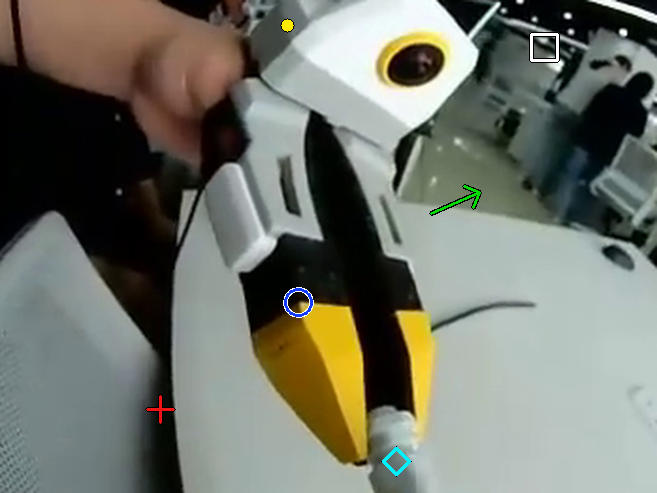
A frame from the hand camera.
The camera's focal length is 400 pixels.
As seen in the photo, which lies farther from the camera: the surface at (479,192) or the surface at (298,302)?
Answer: The surface at (479,192).
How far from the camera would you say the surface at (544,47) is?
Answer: 3783 mm.
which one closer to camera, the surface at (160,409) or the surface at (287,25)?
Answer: The surface at (287,25).
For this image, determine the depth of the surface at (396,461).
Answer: 100 mm.
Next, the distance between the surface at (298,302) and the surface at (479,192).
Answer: 3102 mm.
